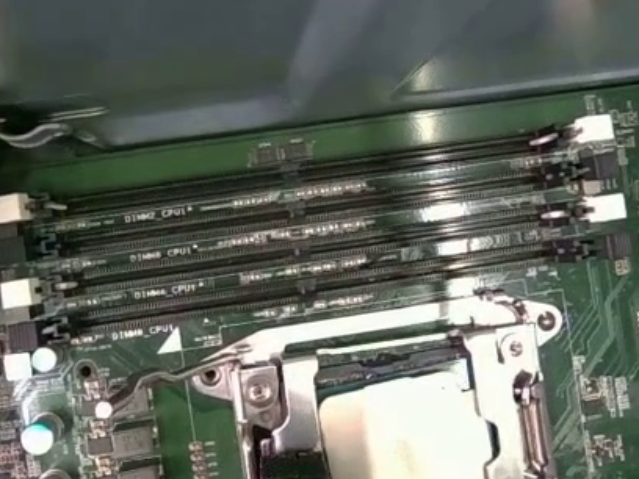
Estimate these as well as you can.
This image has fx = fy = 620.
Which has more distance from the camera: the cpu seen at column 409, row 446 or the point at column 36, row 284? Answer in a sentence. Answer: That would be the cpu seen at column 409, row 446.
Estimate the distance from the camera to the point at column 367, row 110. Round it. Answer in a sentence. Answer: The point at column 367, row 110 sits about 17 centimetres away.
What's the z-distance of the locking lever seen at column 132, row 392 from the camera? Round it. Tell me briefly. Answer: Approximately 15 centimetres.
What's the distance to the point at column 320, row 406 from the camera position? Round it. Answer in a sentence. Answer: I'd estimate 16 centimetres.
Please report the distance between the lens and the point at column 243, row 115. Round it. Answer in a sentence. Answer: The point at column 243, row 115 sits about 16 centimetres away.
